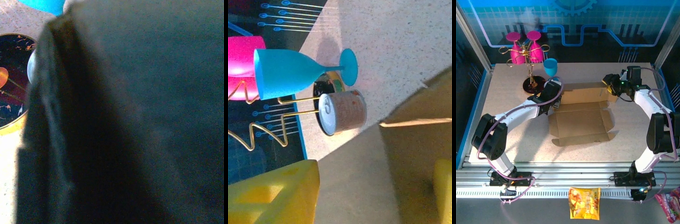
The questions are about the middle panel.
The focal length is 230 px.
[request] Quick check: the small can seen at column 342, row 113 wider than 1.6 inches?
[reply] Yes
[request] How far off is the small can seen at column 342, row 113 from whoever took this picture?
[reply] ~15.5 inches
